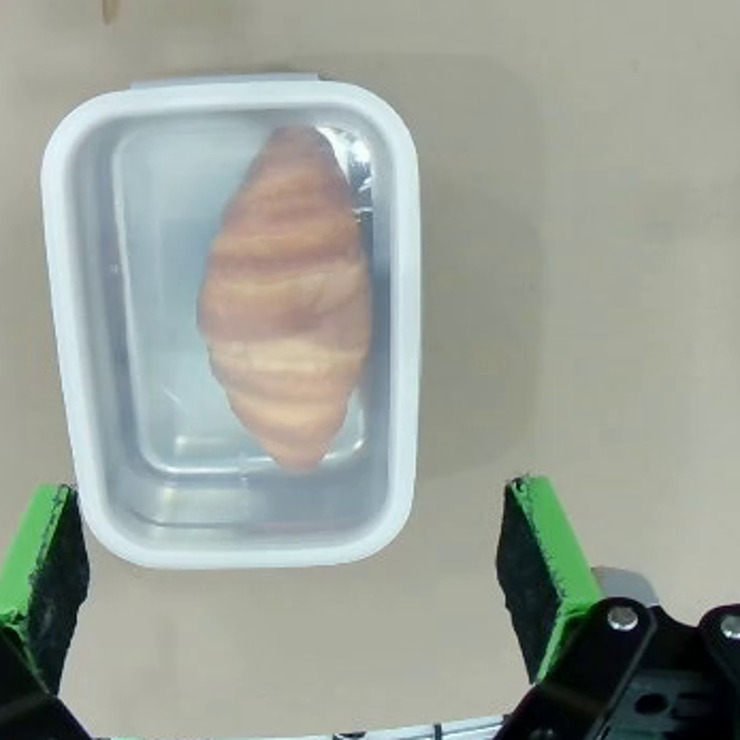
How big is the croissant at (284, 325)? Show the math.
Actual size ~ 14.1 cm
Opposite edges: (284, 129), (284, 465)
Size in the image = 465 - 129 = 336 px
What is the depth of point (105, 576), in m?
0.38
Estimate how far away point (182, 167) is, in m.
0.32
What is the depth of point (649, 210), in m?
0.33
